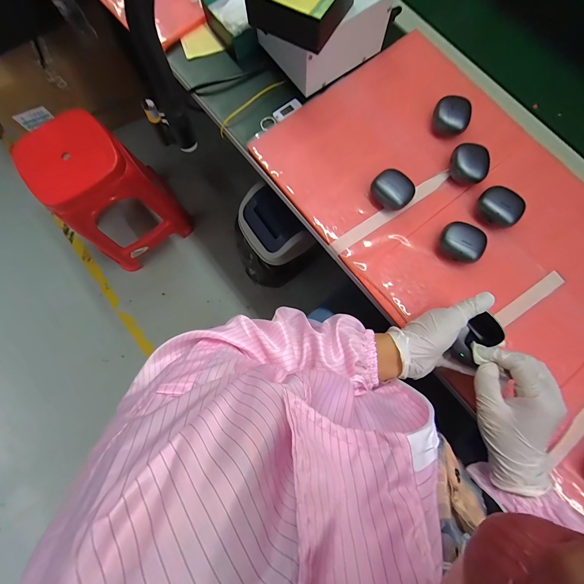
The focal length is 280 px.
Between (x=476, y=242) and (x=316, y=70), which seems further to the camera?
(x=316, y=70)

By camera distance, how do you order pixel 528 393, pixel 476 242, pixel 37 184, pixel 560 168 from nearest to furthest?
pixel 528 393 → pixel 476 242 → pixel 560 168 → pixel 37 184

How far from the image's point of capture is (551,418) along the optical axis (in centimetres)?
27.1

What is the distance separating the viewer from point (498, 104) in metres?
0.43

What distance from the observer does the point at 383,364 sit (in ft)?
1.08

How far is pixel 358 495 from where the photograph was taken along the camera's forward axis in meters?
0.13

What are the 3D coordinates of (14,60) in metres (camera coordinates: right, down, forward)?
(-1.049, -0.873, 1.069)

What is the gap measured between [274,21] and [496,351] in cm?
46.3

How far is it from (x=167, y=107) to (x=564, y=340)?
0.64 meters

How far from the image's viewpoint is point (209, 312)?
1172 millimetres

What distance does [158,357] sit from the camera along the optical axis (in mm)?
294

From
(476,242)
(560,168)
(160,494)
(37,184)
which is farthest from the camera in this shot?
(37,184)

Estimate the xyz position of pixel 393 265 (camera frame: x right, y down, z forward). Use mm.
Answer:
(141, -36, 391)

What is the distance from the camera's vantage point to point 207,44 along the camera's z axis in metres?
0.48

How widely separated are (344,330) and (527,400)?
0.606ft

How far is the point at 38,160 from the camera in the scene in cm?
80.7

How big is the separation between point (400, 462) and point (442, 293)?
30.1 cm

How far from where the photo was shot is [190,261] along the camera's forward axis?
118.4 cm

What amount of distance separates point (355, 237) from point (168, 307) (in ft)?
3.32

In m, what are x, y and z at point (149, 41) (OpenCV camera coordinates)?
(-0.155, -0.273, 0.308)

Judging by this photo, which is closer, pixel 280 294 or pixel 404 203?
pixel 404 203

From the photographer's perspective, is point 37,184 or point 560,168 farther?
point 37,184

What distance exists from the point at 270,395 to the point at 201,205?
1.26m
